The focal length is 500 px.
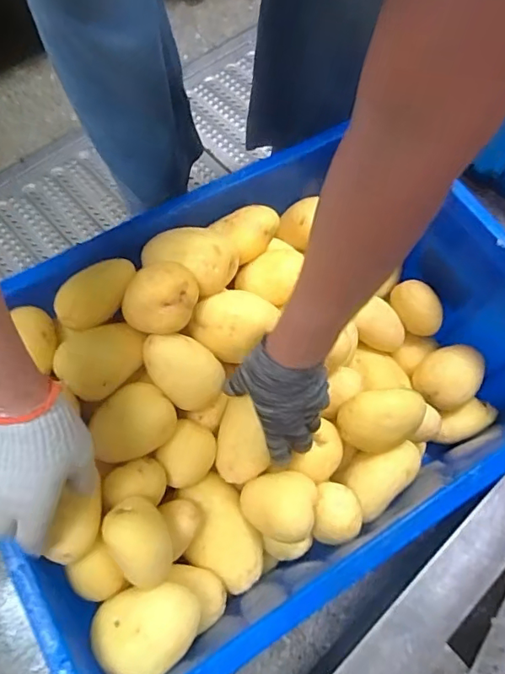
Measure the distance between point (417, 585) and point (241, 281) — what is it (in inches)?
13.79

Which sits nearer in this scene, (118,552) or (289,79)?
(118,552)

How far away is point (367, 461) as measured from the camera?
570 millimetres

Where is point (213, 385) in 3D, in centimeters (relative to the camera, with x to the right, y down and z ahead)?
(-4.5, 5.1, 52.6)

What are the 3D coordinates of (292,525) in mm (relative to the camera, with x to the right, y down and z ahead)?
(35, 188, 507)

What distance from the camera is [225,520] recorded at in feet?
1.747

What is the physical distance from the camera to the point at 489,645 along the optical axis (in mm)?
438

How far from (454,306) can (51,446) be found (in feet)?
1.800

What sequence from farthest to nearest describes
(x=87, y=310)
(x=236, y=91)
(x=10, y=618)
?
1. (x=236, y=91)
2. (x=10, y=618)
3. (x=87, y=310)

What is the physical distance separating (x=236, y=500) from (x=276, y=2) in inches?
22.62

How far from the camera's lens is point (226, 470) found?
0.530m

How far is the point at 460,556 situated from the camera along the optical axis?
18.89 inches

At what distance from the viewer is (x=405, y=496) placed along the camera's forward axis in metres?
0.565

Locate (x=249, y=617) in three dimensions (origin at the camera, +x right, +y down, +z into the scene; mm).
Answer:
(-7, 276, 496)

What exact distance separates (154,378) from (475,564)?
347 millimetres

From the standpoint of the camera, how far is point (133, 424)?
48.4cm

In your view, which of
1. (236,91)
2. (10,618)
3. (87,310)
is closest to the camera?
(87,310)

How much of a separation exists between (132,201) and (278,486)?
1.365 feet

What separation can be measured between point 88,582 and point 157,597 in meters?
0.065

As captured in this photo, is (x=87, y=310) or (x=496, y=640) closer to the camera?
(x=496, y=640)

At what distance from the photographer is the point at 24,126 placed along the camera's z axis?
37.79 inches

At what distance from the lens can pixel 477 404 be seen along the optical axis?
0.681m
